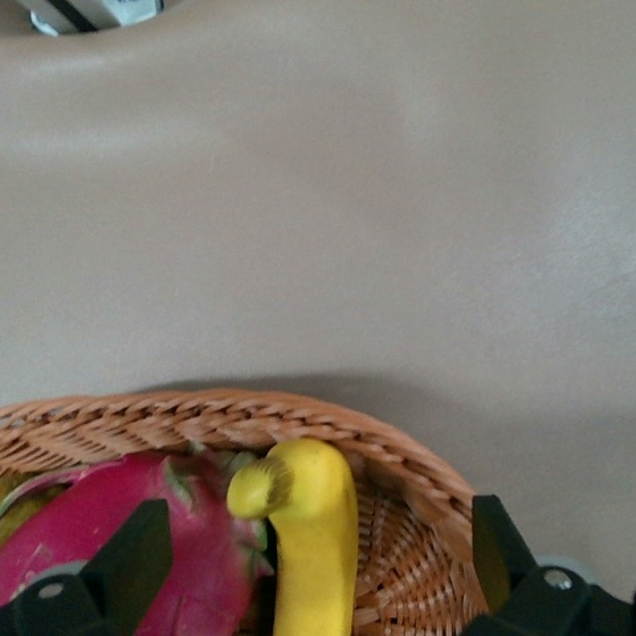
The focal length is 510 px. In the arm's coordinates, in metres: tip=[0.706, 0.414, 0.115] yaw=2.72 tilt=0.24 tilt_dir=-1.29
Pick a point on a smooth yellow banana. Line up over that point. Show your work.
Smooth yellow banana: pixel (301, 486)
Spot straight below the gripper: (343, 477)
Error right in the image ~ -0.012 m
Error up in the image ~ 0.001 m
Image right, in the arm's axes = (cos(yaw), sin(yaw)) = (cos(2.72), sin(2.72)) = (-0.912, 0.409)
Image up, in the arm's axes = (-sin(yaw), cos(yaw)) = (-0.409, -0.912)
Move = error right * image right + error up * image up = -0.012 * (-0.912, 0.409) + 0.001 * (-0.409, -0.912) = (0.011, -0.006) m
Goal = tip + move = (0.706, 0.414) + (0.011, -0.006) = (0.717, 0.408) m
Distance to move = sqrt(0.011**2 + (-0.006)**2) = 0.013 m
Lined up to begin with (within 0.02 m)? 0.013 < 0.02, so yes
